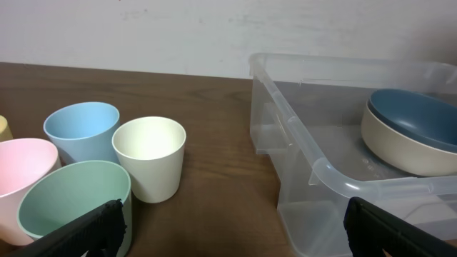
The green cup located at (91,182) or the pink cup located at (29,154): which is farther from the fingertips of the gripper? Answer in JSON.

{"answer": "pink cup"}

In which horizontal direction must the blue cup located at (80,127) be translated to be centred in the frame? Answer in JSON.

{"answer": "right"}

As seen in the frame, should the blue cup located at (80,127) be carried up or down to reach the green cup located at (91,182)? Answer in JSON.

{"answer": "down"}

